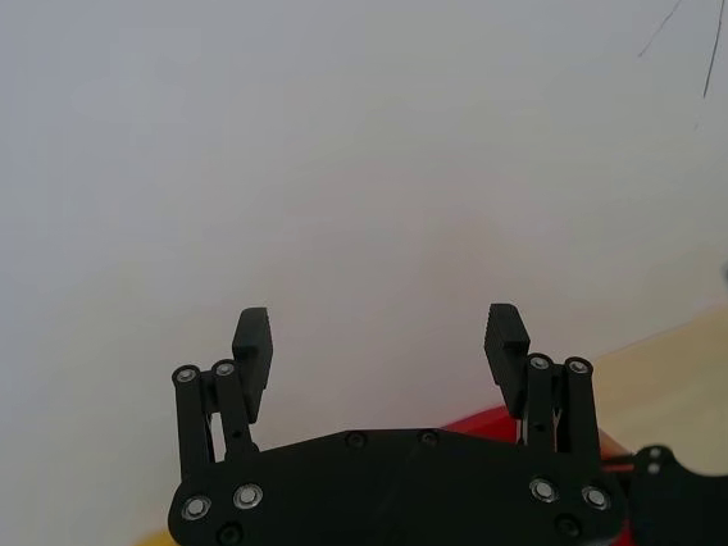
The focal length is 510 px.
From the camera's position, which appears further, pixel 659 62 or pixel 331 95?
pixel 659 62

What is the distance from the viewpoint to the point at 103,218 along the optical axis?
29.0cm

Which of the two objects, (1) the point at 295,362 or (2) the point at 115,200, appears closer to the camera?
(2) the point at 115,200

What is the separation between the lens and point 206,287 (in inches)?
12.82

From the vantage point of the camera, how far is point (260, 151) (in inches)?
12.39

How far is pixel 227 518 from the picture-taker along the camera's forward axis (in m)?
0.102

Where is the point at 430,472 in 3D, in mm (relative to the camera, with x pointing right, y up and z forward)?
(14, -44, 110)

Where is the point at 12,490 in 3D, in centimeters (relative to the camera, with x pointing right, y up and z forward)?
(-21.6, -13.3, 30.4)

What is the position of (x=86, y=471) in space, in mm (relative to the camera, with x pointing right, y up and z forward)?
(-179, -128, 320)

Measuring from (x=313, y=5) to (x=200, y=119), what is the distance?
0.094 meters

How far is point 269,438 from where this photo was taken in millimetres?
371

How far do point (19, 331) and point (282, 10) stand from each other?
0.239m

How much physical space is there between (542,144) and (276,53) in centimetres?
21.8

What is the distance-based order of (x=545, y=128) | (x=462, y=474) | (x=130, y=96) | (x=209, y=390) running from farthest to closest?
(x=545, y=128)
(x=130, y=96)
(x=209, y=390)
(x=462, y=474)

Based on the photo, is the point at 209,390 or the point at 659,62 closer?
the point at 209,390

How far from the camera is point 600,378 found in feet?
1.648

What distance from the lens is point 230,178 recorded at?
1.024ft

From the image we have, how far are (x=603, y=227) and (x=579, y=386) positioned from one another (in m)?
0.358

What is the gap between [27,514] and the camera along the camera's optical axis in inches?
12.24

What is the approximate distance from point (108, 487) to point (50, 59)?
261mm

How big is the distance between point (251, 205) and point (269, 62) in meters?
0.087

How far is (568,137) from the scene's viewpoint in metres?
0.401

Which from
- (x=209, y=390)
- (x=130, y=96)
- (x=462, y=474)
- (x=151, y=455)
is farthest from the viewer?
(x=151, y=455)
